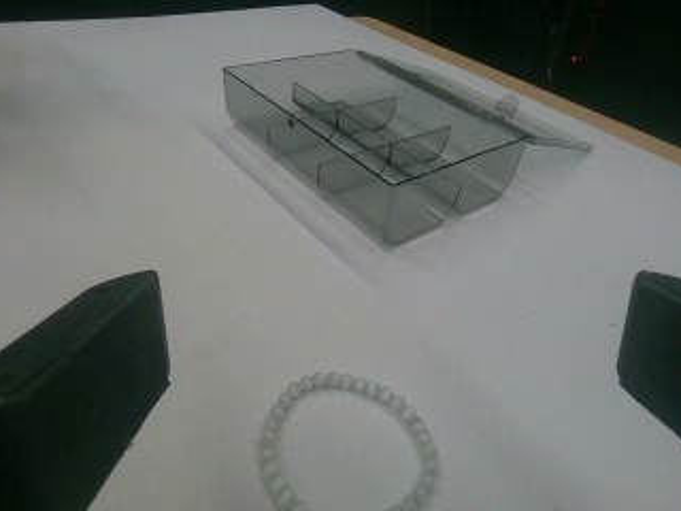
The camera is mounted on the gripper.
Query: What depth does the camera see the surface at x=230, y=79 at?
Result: roughly 12.9in
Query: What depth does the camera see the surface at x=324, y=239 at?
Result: roughly 10.6in
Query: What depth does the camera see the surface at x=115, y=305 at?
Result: roughly 2.7in
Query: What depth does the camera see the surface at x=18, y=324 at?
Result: roughly 7.8in
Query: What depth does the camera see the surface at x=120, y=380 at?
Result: roughly 2.7in
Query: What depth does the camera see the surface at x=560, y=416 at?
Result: roughly 7.7in
